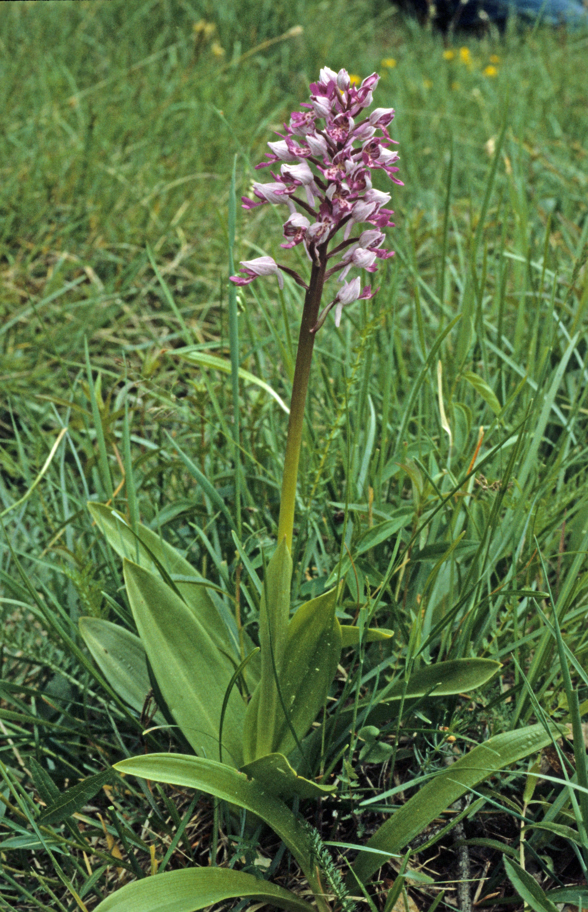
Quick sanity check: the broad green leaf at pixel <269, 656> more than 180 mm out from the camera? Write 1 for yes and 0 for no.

1

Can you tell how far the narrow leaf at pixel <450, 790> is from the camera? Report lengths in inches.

14.3 in

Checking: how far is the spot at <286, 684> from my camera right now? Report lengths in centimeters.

37.9 cm

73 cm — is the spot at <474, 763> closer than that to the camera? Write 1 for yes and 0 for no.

1

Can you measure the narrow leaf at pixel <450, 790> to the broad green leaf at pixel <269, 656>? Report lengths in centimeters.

7.6 cm

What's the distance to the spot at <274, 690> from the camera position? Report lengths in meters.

0.371 m

